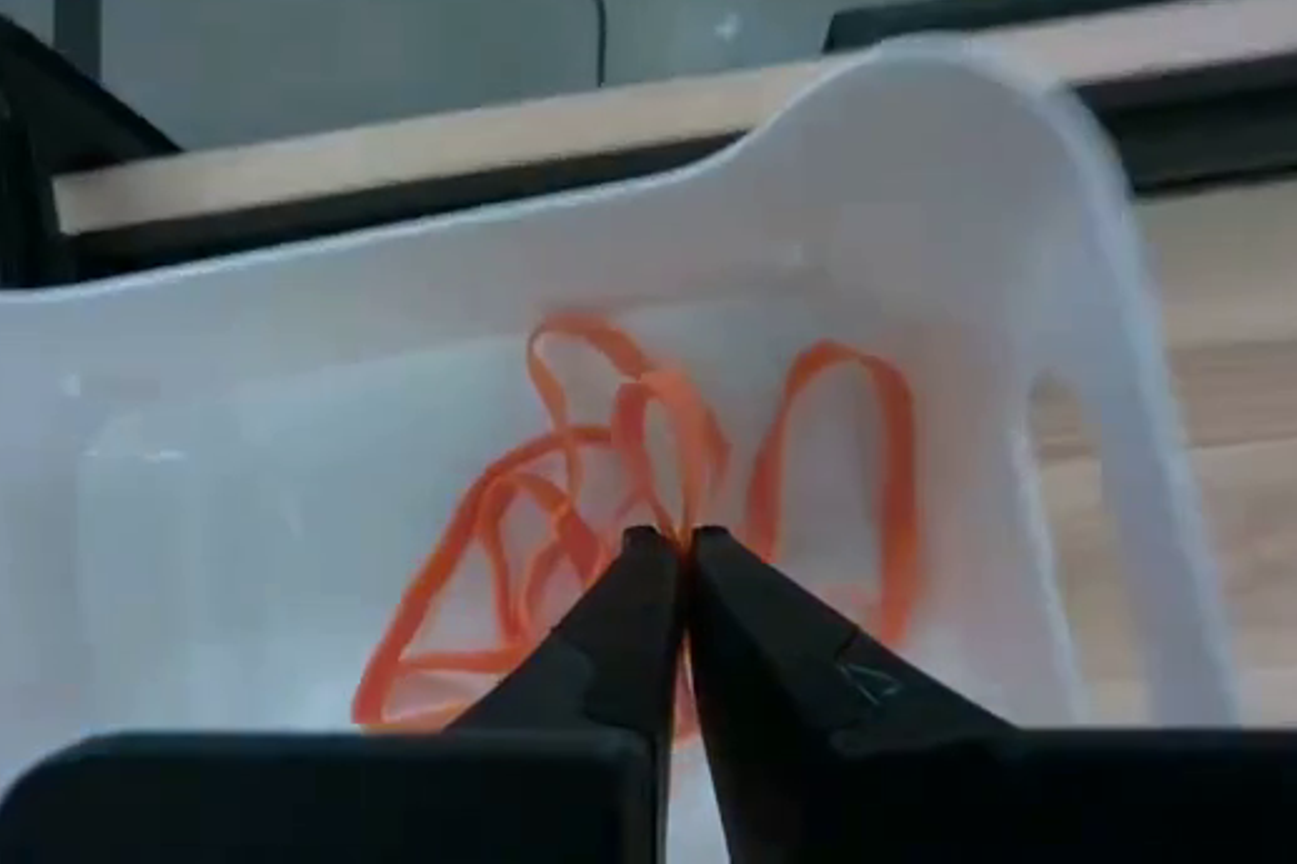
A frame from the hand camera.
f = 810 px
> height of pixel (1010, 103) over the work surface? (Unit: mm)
Its height is 78mm.
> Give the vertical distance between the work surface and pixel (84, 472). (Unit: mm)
It's 0mm up.
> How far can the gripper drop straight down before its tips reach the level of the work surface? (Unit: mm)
I'd estimate 57mm.
